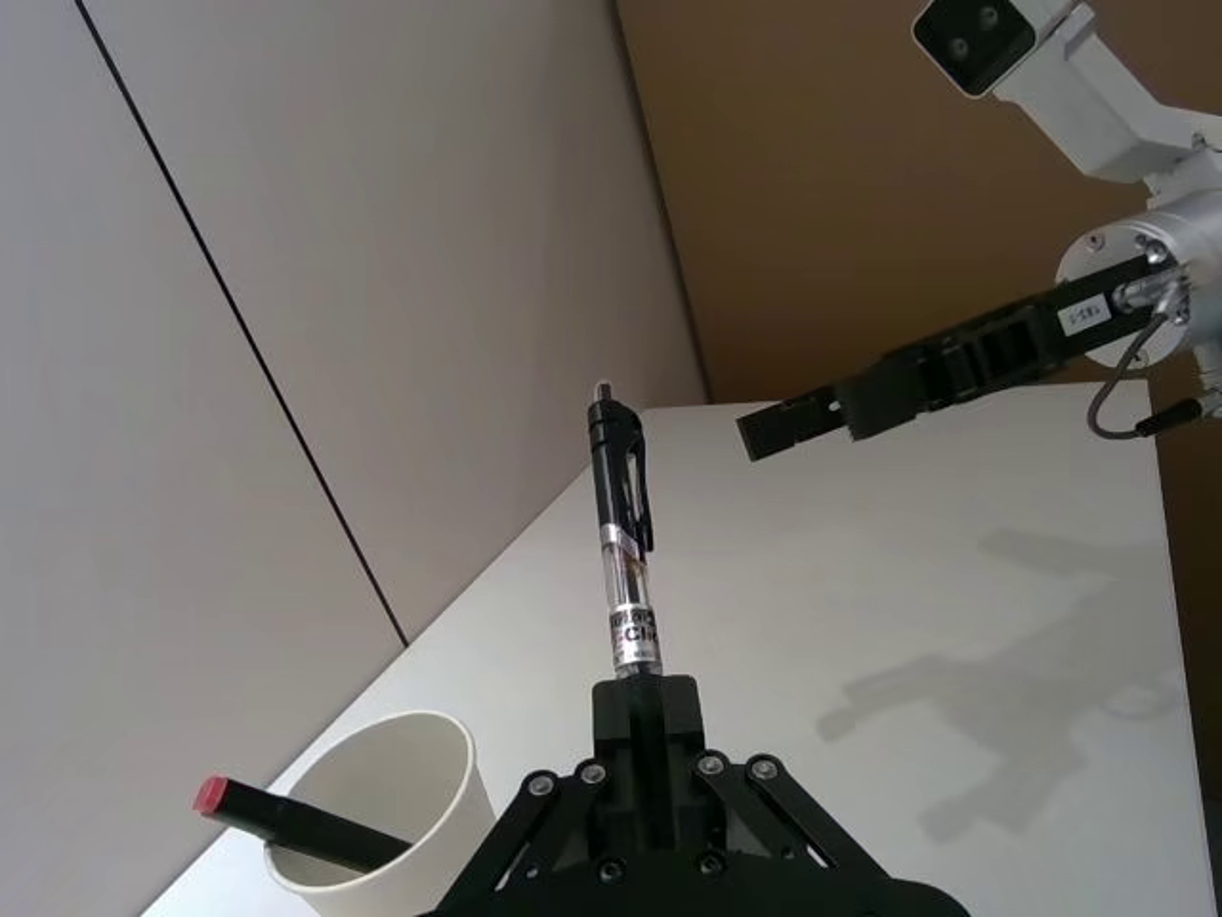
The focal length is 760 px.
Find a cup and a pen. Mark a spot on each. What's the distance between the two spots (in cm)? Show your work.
Cup: at (401, 774), depth: about 34.9 cm
Pen: at (617, 438), depth: about 21.5 cm
Gap in the image plane: about 18.5 cm
Depth gap = 34.9 - 21.5 = 13.4 cm
Total distance = sqrt(gap in the image plane^2 + depth gap^2) = sqrt(18.5^2 + 13.4^2) = 22.8 cm
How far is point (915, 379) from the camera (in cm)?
21.9
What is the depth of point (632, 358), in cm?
89.0
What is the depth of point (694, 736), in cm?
16.4
